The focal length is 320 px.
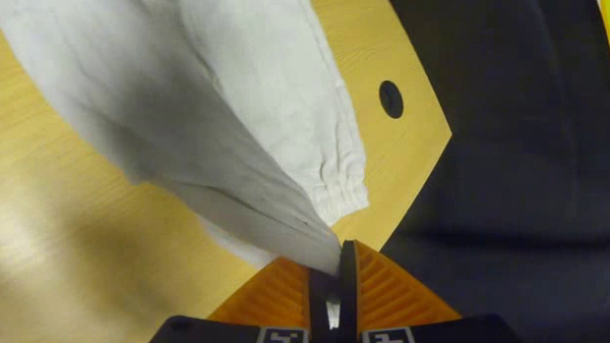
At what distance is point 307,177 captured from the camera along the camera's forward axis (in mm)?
265

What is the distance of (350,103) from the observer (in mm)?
315

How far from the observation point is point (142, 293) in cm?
17.5

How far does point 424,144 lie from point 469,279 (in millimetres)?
263

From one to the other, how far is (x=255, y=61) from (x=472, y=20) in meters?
0.322

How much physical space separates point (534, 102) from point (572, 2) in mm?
183

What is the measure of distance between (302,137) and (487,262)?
39.3 centimetres

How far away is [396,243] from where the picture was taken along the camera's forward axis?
21.93 inches

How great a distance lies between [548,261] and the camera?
14.34 inches

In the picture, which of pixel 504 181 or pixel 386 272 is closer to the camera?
pixel 386 272

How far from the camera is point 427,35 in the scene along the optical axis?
1.379 ft

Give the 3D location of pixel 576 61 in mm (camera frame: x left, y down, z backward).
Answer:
(-362, -142, -278)

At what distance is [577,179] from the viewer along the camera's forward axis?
386 mm

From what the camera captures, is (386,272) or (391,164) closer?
(386,272)

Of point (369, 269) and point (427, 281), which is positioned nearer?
point (369, 269)

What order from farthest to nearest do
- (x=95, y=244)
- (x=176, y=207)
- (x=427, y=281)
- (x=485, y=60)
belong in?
(x=427, y=281) > (x=485, y=60) > (x=176, y=207) > (x=95, y=244)

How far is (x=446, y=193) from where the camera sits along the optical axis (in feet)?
1.818

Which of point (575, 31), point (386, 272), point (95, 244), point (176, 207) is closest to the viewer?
point (386, 272)

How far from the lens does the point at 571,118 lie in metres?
0.339

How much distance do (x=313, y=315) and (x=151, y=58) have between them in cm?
18.2

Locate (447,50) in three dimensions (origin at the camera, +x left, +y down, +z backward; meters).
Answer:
(-0.220, -0.203, -0.413)

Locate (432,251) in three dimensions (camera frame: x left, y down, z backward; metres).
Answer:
(-0.216, 0.169, -0.509)

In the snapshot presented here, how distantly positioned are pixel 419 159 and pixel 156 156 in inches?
14.05
